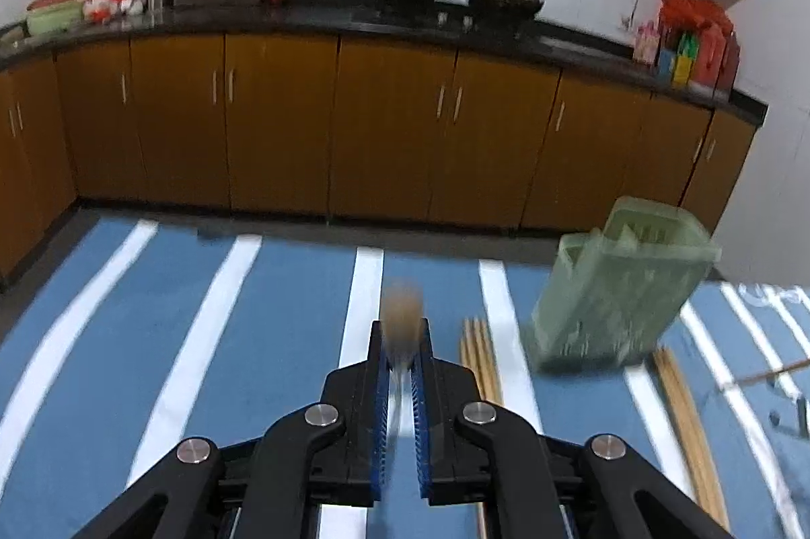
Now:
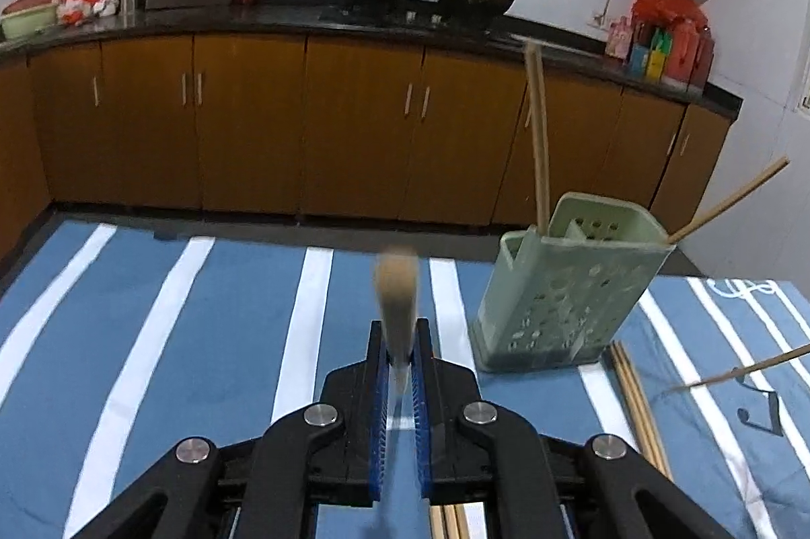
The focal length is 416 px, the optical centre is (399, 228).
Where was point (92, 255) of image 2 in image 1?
[133, 253]
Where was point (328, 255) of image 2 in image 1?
[379, 255]
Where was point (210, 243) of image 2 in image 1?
[258, 242]
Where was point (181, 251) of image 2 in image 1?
[228, 249]
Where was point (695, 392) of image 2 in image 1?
[730, 396]
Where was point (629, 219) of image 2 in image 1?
[676, 228]
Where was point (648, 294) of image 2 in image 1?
[688, 299]
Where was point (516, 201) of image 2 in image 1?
[545, 204]
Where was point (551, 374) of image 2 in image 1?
[599, 377]
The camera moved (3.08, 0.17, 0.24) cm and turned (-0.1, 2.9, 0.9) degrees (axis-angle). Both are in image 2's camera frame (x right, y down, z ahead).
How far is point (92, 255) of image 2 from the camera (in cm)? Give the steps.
Match in image 1: (133, 253)
Lens distortion: too large to triangulate
Estimated depth: about 35.8 cm
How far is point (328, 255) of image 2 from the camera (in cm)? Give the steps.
Match in image 1: (379, 255)
Lens distortion: small
Corrected for the turn = (379, 255) rotated by (0.1, -2.9, -0.9) degrees = (358, 255)
Parallax in x = 358 - 328 = 30 px
Pixels from centre = 358 - 399 = -41 px
Depth = (focal length * move right - pixels from centre * move ahead) / parallax = (416 * 3.08 - (-41) * 0.24) / 30 = (1281.28 - (-9.84)) / 30 = 1291.12 / 30 = 43.0 cm
